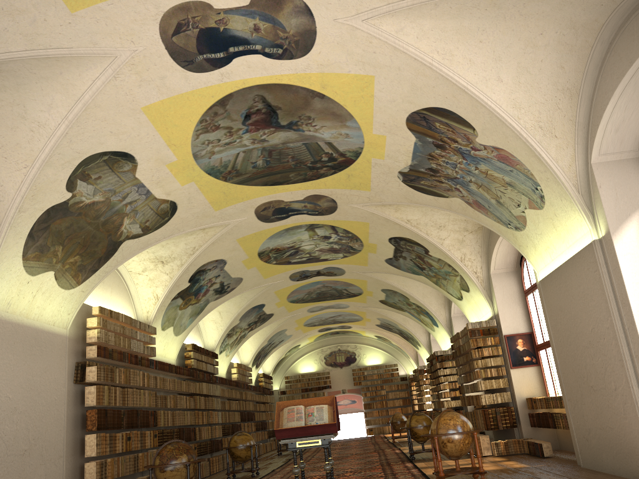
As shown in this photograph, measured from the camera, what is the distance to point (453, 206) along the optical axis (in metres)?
13.8

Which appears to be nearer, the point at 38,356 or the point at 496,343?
the point at 38,356

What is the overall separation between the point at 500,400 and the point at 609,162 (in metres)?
8.74

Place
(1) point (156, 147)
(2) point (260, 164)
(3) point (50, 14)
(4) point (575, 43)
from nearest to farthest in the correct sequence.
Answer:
(3) point (50, 14) → (4) point (575, 43) → (1) point (156, 147) → (2) point (260, 164)

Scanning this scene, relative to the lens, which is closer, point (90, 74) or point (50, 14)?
point (50, 14)

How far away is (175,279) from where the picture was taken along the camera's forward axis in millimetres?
17324

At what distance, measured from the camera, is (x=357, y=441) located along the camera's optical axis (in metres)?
32.9

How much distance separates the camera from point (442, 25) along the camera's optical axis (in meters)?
8.43

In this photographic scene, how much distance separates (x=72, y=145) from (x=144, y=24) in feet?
9.43

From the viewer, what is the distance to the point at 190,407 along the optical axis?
19825mm

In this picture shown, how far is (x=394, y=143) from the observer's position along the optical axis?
12008 mm

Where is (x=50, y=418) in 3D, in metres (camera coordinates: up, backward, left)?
(-3.61, -11.91, 5.80)

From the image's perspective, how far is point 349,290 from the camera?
27262 mm

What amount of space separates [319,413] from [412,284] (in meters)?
13.5

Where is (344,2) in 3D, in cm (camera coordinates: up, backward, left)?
(364, -814, -36)

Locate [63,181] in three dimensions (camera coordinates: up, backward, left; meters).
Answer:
(1.30, -10.49, 4.85)

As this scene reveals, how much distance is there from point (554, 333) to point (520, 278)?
16.8ft

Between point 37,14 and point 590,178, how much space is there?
8.98 meters

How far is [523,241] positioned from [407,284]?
1169 cm

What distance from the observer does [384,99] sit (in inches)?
411

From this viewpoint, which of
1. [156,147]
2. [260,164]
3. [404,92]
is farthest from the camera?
[260,164]

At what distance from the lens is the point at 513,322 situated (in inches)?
654
